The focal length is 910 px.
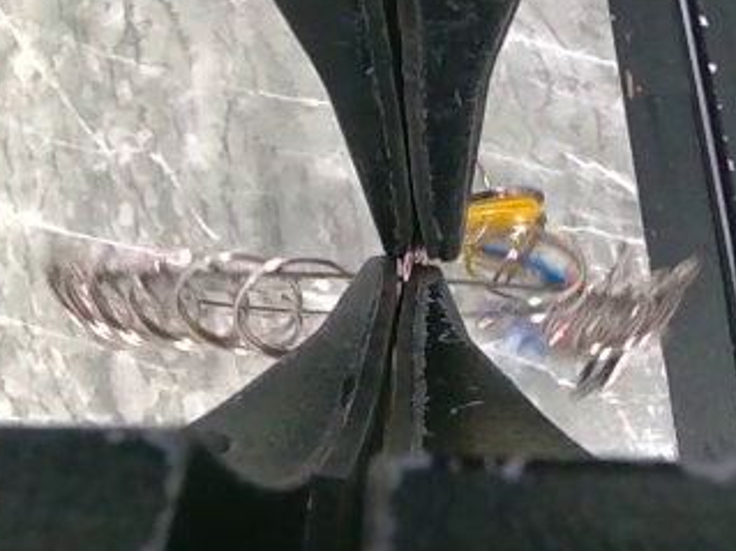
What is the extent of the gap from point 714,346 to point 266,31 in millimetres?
222

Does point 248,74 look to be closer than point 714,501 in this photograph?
No

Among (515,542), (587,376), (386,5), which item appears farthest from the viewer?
(587,376)

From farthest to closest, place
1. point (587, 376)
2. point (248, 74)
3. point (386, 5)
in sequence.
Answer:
point (248, 74), point (587, 376), point (386, 5)

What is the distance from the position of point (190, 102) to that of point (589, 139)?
0.164 meters

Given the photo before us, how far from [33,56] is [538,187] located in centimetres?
21.9

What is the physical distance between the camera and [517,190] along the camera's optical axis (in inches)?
13.95

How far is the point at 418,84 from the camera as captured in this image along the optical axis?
4.25 inches

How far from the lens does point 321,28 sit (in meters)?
0.103

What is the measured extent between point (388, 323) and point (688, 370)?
0.855ft

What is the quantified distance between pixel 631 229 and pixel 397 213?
240mm

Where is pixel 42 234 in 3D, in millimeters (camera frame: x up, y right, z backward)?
(18, -130, -374)

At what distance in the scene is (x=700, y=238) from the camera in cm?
34.9

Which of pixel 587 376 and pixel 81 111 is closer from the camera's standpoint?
pixel 587 376

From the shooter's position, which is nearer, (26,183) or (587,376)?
(587,376)

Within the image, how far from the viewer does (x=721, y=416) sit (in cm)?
34.0

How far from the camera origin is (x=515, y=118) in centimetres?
36.0

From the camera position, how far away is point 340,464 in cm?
7.4

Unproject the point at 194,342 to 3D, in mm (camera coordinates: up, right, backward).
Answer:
(-25, -66, -362)

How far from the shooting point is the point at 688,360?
1.128ft

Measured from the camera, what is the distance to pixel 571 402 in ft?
1.133

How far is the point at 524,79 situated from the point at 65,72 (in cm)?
19.2

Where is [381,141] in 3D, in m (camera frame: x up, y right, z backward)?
(0.018, 0.002, -0.119)
